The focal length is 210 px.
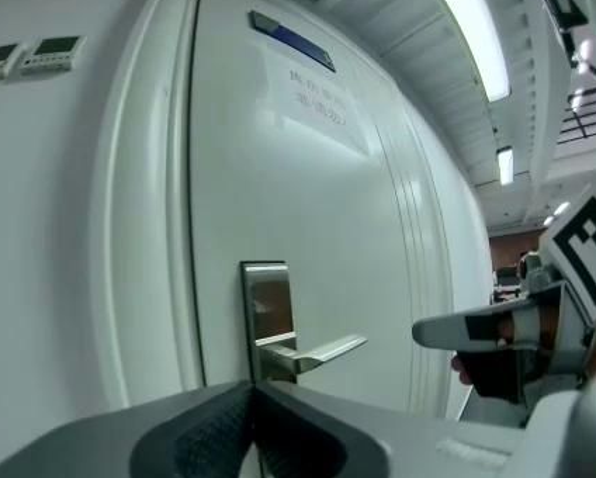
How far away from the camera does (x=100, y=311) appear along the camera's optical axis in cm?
12.6

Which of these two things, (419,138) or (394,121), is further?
(419,138)

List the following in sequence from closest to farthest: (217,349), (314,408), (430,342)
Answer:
1. (314,408)
2. (430,342)
3. (217,349)

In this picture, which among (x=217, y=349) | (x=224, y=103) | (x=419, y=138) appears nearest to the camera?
(x=217, y=349)

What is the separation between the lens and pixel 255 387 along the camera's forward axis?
0.085m

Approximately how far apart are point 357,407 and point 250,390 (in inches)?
2.01

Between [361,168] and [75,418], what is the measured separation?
643 millimetres

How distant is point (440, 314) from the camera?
2.273ft

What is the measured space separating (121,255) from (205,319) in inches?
4.40

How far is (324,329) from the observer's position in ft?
1.027

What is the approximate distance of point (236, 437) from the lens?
0.219 feet

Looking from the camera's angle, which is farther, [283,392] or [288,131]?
[288,131]

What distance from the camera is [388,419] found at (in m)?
0.059

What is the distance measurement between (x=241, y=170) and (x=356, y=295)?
287 mm

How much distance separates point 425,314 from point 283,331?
545 mm

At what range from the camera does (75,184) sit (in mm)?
148

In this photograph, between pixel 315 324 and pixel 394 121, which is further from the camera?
pixel 394 121

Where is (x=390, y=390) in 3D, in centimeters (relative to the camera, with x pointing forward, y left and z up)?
(41.6, -23.5, -34.0)

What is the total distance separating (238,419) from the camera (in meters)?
0.071

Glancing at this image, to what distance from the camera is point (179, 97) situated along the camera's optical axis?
253 millimetres

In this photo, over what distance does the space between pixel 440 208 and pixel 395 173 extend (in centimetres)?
36.8

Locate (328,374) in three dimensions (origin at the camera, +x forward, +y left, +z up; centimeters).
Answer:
(29.9, -5.7, -21.3)

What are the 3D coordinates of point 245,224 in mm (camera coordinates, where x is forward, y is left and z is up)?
(268, 66, 20)
